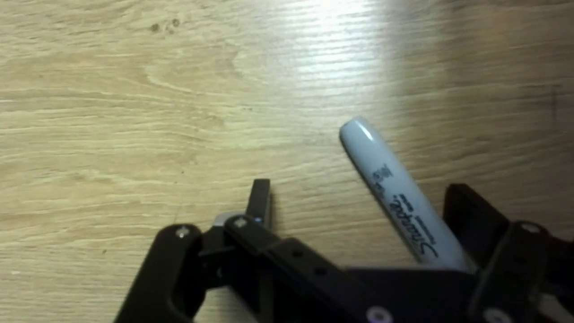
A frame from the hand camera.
Question: Checking: how far is the marker located at [403, 197] from my camera right now? Round it.
Answer: ~15 cm

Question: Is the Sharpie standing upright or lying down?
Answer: The Sharpie is lying down on its side.

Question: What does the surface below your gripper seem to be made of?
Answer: Light wood or wood-look laminate

Question: Next: pixel [61, 81] or pixel [312, 259], which is closer to the camera?
Answer: pixel [312, 259]

Question: Compare the depth of pixel [459, 283] and pixel [391, 109]. Which is farther?
Answer: pixel [391, 109]

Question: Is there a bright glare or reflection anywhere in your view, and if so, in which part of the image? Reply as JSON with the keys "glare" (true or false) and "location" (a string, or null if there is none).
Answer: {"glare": true, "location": "top, just right of center"}

